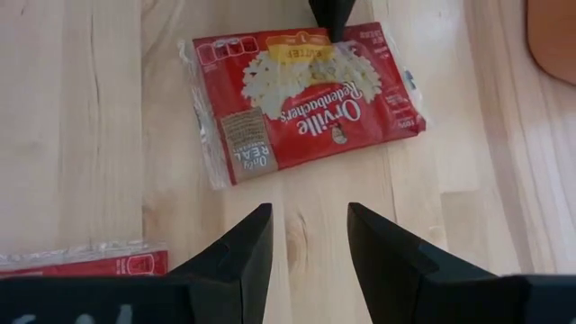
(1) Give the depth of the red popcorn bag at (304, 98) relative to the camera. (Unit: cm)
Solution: 20.9 centimetres
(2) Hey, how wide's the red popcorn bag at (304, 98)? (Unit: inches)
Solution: 4.0 inches
